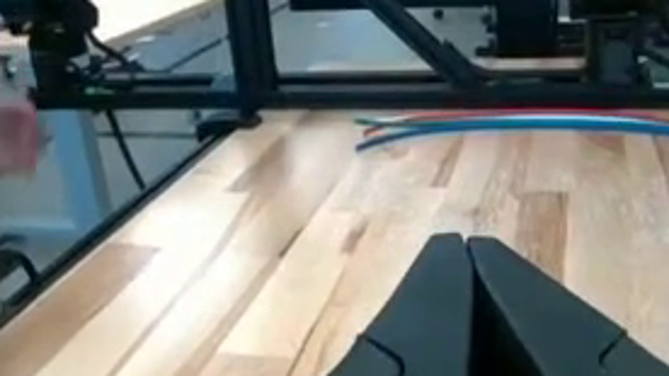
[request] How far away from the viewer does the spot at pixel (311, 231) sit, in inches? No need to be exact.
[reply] 22
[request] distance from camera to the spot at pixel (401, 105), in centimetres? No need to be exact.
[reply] 77
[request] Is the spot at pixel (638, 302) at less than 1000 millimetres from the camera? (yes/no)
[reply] yes
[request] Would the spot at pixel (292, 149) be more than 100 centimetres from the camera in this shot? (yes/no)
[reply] no
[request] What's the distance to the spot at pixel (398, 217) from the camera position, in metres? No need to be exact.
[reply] 0.55
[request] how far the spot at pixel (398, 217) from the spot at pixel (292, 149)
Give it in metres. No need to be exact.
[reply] 0.18
